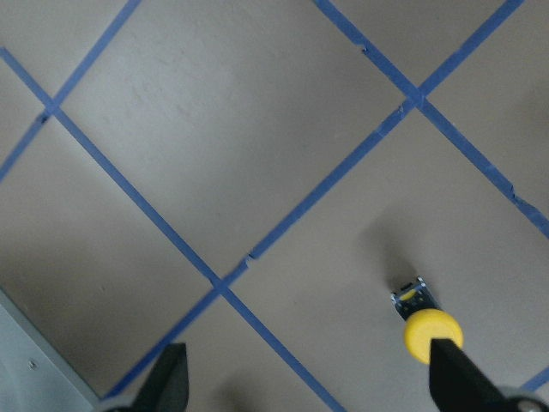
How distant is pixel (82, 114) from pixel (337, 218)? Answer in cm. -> 26.5 cm
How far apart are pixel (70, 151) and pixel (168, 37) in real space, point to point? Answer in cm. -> 14.9 cm
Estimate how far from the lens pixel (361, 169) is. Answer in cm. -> 33.9 cm
